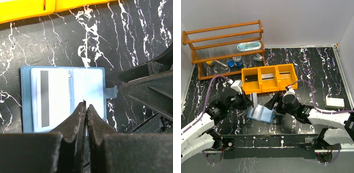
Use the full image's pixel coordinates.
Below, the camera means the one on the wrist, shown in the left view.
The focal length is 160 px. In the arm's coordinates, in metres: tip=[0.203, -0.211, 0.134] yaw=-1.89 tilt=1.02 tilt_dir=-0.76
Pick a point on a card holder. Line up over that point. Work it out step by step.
Card holder: at (62, 73)
Where the gripper would land: (46, 99)
Gap right in the image ≈ 0.028 m
Gap up in the image ≈ 0.041 m
Image right, in the arm's axes = (cos(yaw), sin(yaw)) = (cos(-1.89), sin(-1.89)) = (-0.314, -0.949)
Image up, in the arm's axes = (-sin(yaw), cos(yaw)) = (0.949, -0.314)
Move = gap right × image right + gap up × image up = 0.028 × (-0.314, -0.949) + 0.041 × (0.949, -0.314) = (0.030, -0.039) m
Target = tip + move = (0.203, -0.211) + (0.030, -0.039) = (0.233, -0.250) m
Length of the move = √(0.030² + (-0.039)²) = 0.049 m
Already lined up (within 0.02 m)? 0.049 ≥ 0.02, so no
